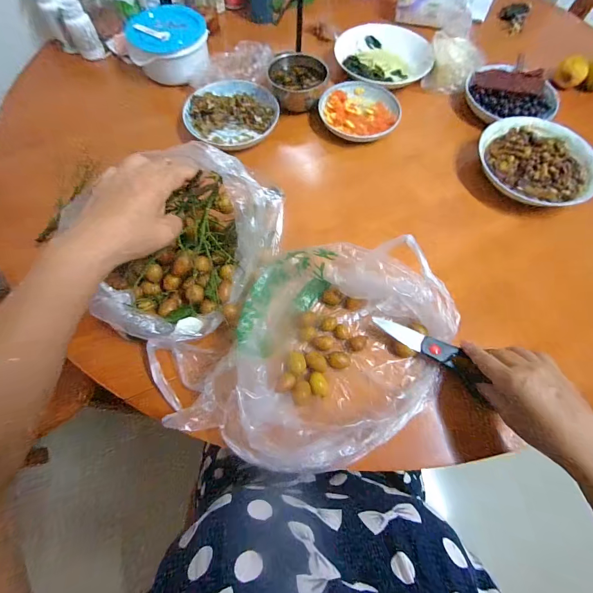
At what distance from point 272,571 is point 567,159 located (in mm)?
719

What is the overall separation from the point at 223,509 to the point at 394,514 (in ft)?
0.522

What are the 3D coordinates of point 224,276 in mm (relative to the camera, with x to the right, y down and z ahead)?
(-96, -27, 415)

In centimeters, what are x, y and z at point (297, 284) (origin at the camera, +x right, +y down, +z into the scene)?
(0.2, -1.8, 44.7)

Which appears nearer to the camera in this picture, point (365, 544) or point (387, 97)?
point (365, 544)

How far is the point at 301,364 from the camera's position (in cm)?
40.5

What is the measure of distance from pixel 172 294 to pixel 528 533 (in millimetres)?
535

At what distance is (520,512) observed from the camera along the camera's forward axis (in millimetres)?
390

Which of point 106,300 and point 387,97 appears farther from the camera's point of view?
point 387,97

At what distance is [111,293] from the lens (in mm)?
379

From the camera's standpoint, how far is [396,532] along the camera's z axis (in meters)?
0.277

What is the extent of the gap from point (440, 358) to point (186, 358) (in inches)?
13.22

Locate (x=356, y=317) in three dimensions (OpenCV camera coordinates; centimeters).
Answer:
(8.5, 2.9, 44.4)

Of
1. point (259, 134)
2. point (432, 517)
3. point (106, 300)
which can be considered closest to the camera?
point (432, 517)

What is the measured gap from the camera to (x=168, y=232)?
330mm

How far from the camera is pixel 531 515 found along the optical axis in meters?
0.380

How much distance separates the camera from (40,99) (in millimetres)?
577

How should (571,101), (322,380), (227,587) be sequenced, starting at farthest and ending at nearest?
(571,101)
(322,380)
(227,587)

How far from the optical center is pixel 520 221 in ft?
1.659

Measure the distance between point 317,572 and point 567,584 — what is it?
0.315 m

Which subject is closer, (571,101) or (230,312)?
(230,312)

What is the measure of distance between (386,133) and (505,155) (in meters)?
0.209

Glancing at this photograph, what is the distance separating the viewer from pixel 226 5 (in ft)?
2.552
